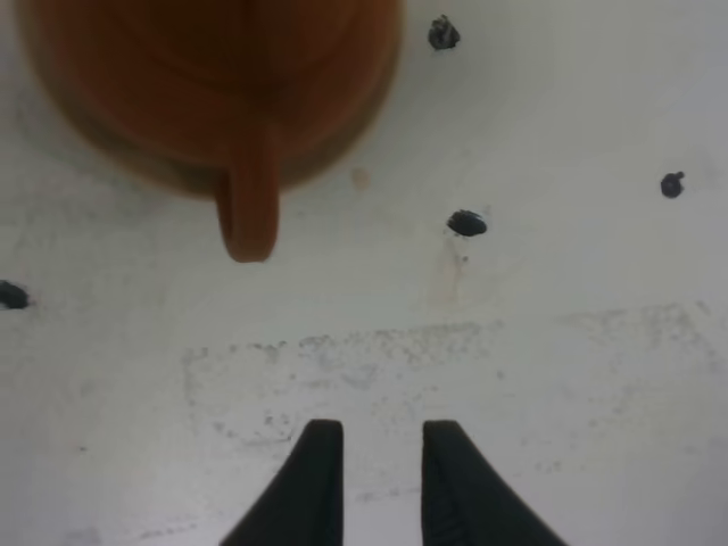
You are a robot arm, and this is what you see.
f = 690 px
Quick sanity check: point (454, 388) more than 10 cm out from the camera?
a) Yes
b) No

a)

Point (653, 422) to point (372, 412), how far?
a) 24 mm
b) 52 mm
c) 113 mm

c)

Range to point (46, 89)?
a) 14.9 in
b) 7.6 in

b)

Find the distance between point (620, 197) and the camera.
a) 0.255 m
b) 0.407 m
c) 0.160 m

a)

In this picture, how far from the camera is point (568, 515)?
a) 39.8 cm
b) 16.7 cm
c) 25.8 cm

c)

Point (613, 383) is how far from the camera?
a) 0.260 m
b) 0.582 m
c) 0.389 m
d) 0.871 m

a)

